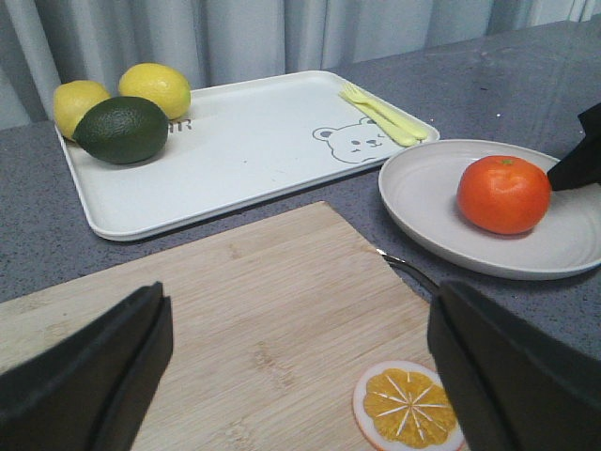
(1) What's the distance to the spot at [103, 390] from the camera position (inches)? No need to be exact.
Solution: ~3 inches
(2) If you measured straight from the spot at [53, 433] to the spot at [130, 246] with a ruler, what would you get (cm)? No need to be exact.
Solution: ~32 centimeters
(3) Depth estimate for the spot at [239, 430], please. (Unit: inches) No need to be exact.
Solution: ~9 inches
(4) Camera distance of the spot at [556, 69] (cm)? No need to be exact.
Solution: ~76 centimeters
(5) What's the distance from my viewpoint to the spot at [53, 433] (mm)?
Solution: ~66 millimeters
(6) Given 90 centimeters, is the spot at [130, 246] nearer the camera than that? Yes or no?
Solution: Yes
